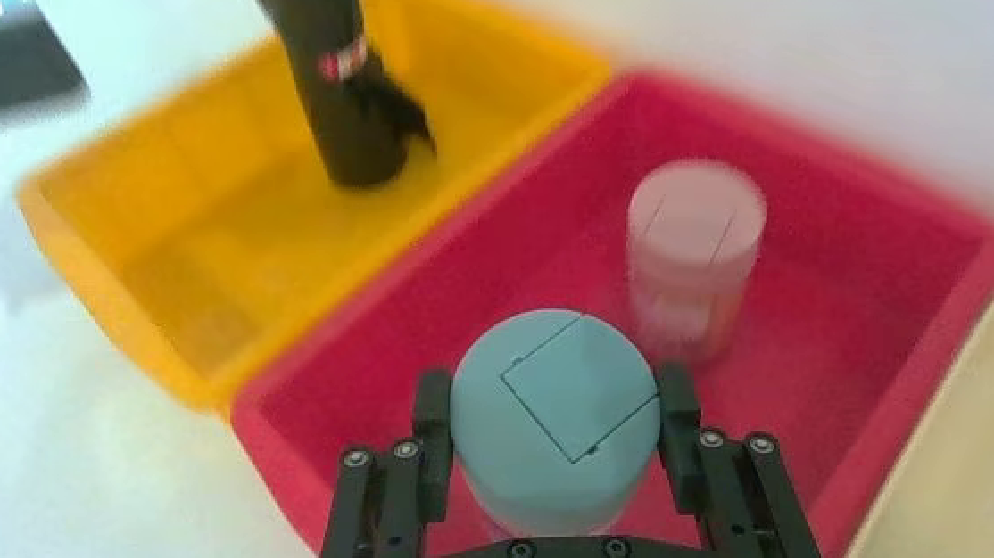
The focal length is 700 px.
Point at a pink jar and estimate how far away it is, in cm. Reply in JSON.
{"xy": [695, 209], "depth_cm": 26.1}
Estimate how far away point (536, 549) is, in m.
0.106
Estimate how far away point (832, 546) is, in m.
0.193
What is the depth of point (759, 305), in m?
0.324
